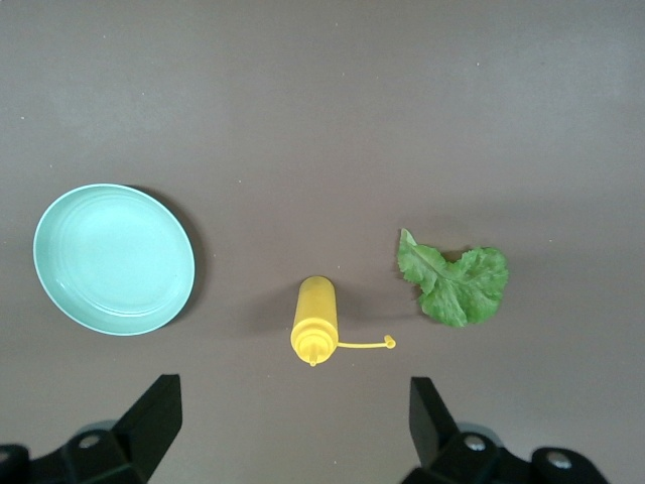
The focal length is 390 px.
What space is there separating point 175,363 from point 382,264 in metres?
0.321

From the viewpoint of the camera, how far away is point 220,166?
48.1cm

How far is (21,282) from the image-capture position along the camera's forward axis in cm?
51.5

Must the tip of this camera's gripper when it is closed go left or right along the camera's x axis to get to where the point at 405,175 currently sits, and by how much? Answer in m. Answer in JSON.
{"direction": "right", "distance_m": 0.112}

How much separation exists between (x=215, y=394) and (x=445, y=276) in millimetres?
366

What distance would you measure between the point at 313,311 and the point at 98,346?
1.117ft

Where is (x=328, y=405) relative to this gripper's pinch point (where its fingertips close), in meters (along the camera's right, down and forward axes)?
(0.015, 0.177, 0.405)

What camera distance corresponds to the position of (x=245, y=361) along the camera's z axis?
549mm

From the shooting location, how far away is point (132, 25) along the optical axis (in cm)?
44.0

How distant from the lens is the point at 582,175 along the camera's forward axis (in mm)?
489

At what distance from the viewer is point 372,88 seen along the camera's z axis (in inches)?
18.10

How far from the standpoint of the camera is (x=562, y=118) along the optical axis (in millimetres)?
471

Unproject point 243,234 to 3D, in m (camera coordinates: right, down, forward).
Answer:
(-0.105, -0.012, 0.503)

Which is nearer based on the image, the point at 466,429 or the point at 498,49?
the point at 498,49

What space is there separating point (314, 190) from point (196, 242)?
168 mm

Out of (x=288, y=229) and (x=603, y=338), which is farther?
(x=603, y=338)

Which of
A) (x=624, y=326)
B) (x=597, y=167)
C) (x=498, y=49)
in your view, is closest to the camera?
(x=498, y=49)

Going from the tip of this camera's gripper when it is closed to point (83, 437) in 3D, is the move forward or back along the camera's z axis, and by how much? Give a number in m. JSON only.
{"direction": "back", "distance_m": 0.058}

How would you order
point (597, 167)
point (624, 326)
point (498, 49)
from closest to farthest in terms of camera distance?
point (498, 49)
point (597, 167)
point (624, 326)

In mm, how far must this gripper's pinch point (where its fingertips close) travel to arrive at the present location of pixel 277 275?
358

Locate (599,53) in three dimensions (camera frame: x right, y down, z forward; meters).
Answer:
(0.322, -0.223, 0.454)

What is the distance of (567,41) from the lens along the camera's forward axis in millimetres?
450

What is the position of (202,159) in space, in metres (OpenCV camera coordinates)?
(-0.151, -0.103, 0.478)

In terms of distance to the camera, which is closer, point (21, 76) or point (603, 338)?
point (21, 76)

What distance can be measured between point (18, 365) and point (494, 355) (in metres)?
0.674

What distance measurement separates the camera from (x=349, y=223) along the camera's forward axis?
0.501 m

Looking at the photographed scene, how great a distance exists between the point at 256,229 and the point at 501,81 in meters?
0.347
